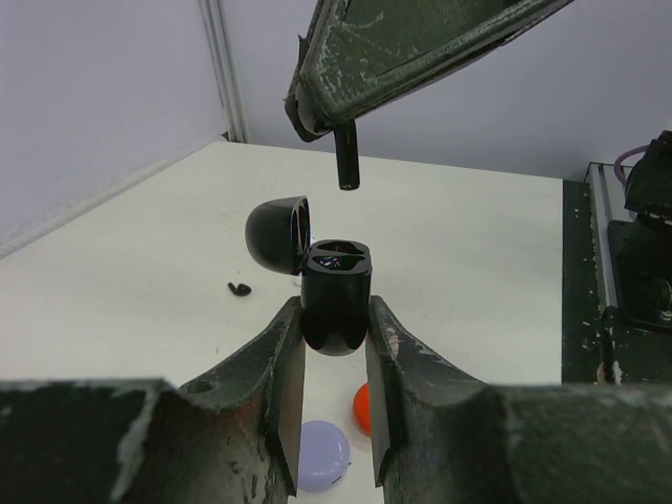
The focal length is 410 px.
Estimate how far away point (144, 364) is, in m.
0.390
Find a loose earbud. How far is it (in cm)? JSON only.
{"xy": [240, 288], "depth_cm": 46.6}
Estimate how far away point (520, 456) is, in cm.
3.3
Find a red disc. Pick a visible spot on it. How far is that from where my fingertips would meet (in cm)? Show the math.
Where the fingertips would meet: pixel (335, 304), depth ≈ 14.9 cm
Red disc: pixel (359, 407), depth ≈ 31.9 cm
Ahead = object depth − fingertip depth = 31.9 − 14.9 = 17.0 cm
Right of the fingertips ≈ 1.6 cm
Down from the fingertips ≈ 10.3 cm
Total distance = √(ahead² + right² + down²) = √(17.0² + 1.6² + 10.3²) = 19.9 cm
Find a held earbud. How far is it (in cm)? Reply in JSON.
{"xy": [347, 158], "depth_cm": 10.9}
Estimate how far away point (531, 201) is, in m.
0.608
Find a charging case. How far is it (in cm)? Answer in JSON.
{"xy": [336, 275], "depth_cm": 11.4}
